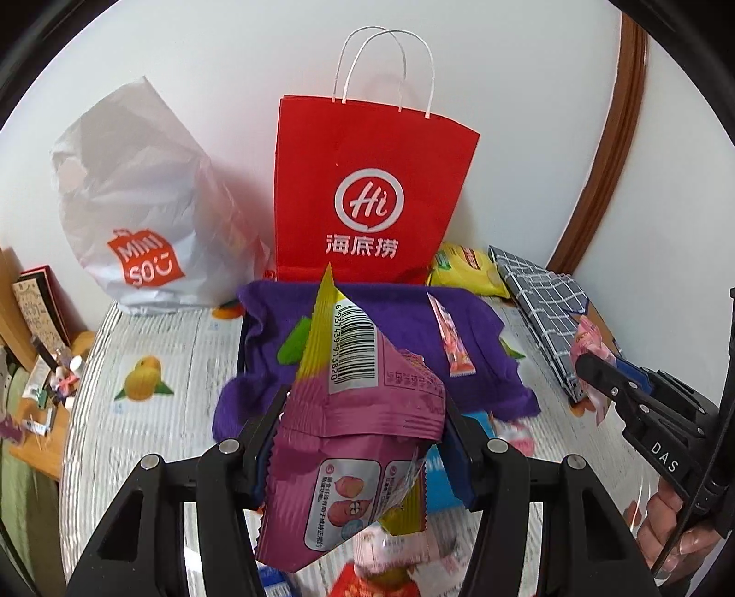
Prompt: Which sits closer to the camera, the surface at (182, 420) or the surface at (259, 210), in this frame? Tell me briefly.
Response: The surface at (182, 420) is closest.

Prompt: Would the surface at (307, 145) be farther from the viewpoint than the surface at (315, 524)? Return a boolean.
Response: true

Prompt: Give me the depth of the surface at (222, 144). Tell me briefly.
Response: Somewhere near 334 millimetres.

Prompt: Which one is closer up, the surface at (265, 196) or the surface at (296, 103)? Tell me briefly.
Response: The surface at (296, 103), by the look of it.

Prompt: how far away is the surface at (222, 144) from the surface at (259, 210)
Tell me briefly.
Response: Around 127 millimetres, point to point.

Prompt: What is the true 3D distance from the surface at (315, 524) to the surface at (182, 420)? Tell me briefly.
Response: Best guess: 261 millimetres.

